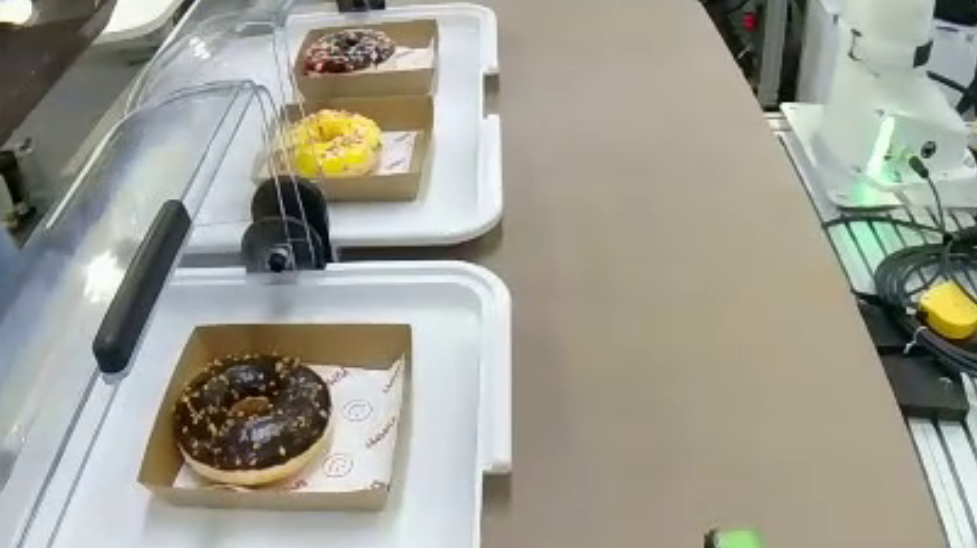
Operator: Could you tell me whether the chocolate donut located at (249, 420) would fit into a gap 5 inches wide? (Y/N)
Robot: Y
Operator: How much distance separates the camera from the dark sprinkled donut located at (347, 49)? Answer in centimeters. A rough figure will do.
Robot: about 87 centimeters
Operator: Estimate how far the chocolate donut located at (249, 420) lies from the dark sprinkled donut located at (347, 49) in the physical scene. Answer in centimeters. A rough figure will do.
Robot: about 50 centimeters
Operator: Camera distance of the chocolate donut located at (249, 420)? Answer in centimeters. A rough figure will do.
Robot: about 49 centimeters
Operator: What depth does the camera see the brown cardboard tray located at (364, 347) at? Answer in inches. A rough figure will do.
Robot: about 22 inches
